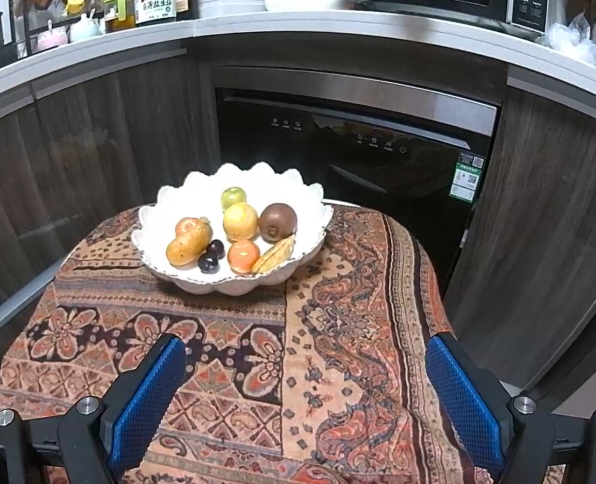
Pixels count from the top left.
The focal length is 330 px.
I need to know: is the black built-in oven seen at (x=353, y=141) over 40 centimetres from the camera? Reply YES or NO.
YES.
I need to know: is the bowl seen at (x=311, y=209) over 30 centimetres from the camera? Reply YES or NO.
YES.
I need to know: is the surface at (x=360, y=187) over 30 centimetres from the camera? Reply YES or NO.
YES.
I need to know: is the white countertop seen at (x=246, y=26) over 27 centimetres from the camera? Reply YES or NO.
YES.
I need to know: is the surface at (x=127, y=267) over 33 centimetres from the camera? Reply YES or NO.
YES.
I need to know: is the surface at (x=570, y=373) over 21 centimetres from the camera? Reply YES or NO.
YES.
